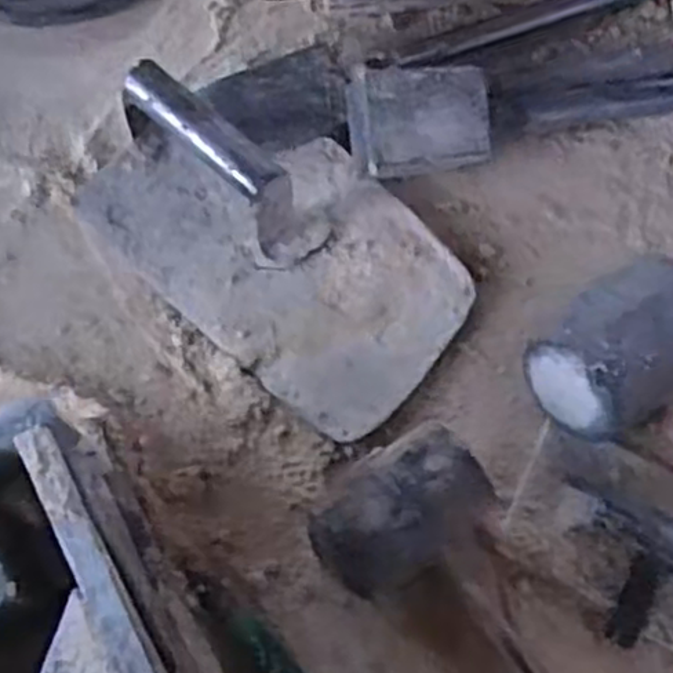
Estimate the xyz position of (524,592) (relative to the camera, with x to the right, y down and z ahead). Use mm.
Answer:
(102, 138, 525)

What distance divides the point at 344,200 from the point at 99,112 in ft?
0.543

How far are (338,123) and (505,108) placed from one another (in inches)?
3.95

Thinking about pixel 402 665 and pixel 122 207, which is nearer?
pixel 402 665

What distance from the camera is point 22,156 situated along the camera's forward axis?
0.596 m

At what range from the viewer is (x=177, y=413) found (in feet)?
1.776

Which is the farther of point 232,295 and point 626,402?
point 232,295

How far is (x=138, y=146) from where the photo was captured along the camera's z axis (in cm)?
58.5

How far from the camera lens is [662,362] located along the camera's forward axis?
503 millimetres

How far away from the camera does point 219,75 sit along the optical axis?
0.604 meters

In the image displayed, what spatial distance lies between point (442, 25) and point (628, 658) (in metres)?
0.405

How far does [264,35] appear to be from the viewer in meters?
0.625

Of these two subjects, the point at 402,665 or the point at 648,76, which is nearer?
the point at 402,665

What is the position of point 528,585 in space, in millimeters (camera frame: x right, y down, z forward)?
(104, 134, 525)

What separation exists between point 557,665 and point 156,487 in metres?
0.234

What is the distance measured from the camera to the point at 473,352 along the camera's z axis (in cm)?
55.8

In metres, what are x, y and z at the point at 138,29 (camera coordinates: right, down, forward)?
(-0.129, -0.200, 0.625)

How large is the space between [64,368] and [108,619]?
8.01 inches

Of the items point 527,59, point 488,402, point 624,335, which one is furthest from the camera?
point 527,59

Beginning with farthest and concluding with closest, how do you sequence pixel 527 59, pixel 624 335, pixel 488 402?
pixel 527 59 → pixel 488 402 → pixel 624 335

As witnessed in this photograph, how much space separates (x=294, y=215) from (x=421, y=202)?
0.079 metres

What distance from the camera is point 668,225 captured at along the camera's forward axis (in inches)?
23.37

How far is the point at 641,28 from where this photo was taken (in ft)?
2.085
